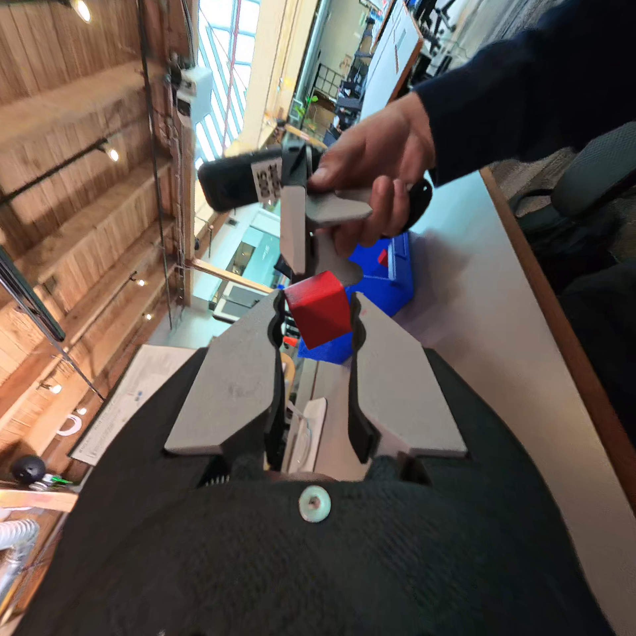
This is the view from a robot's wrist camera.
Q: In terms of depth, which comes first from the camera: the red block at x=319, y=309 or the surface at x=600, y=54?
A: the red block at x=319, y=309
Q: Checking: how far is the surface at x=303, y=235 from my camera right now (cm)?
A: 15.5cm
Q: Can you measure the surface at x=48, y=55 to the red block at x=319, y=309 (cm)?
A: 396.8cm
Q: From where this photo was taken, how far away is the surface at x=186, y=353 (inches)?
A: 26.0in
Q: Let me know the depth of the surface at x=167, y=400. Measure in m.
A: 0.074m
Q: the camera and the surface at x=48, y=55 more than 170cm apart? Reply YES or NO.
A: YES
